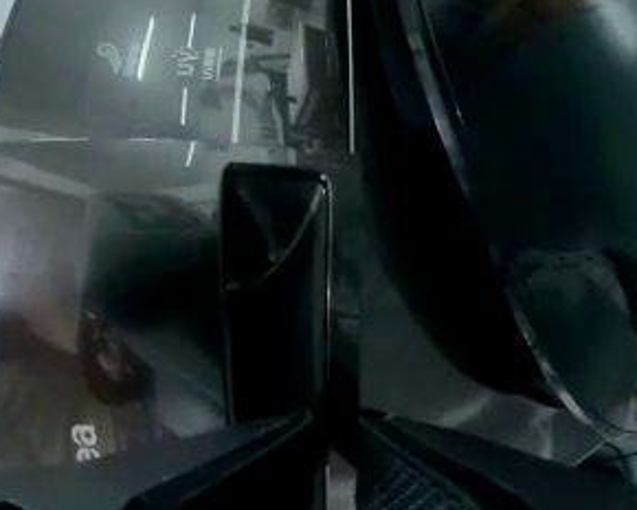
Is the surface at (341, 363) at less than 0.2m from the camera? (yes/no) Yes.
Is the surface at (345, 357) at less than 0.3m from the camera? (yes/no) Yes.
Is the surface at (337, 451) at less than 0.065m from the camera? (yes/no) No.
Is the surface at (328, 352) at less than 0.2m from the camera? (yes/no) Yes.
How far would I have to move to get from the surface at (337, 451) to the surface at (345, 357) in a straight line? It's about 34mm.
